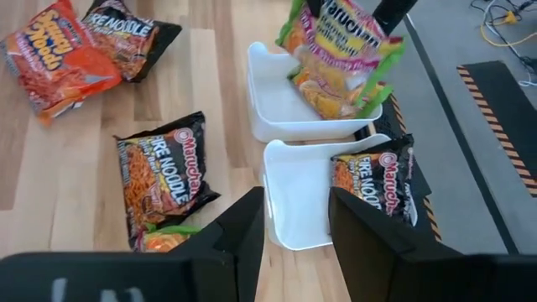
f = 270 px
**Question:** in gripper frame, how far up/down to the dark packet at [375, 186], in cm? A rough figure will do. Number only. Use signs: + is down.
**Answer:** 12

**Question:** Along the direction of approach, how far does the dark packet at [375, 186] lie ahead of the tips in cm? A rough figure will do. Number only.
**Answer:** 23

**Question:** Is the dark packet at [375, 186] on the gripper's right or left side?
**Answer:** right

